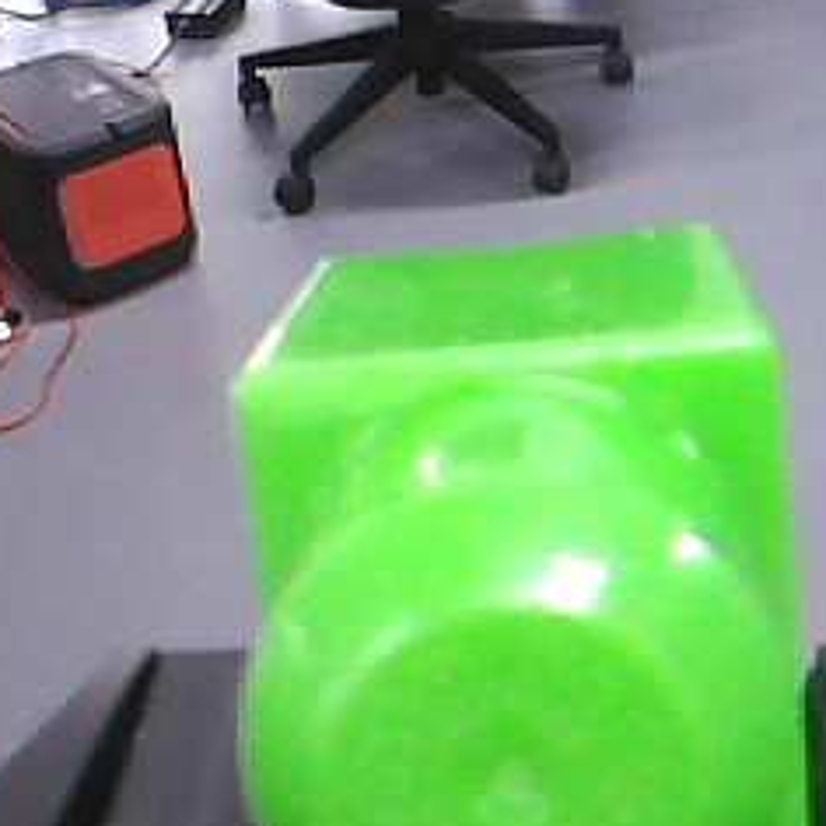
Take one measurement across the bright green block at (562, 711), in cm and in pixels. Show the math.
Actual span ≈ 2.9 cm
Edges: (241, 731), (803, 697)
Span in pixels = √((803 - 241)² + (731 - 697)²) = 563 px
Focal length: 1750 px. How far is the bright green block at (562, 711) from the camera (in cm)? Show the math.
Distance from the camera = focal length · actual span / span in pixels = 1750 · 2.9 / 563 = 9.0 cm
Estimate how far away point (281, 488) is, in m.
0.101
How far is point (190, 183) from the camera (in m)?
2.665
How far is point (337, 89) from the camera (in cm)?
289.4
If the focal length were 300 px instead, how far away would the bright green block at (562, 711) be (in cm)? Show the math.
Distance from the camera = focal length · actual span / span in pixels = 300 · 2.9 / 563 = 1.5 cm
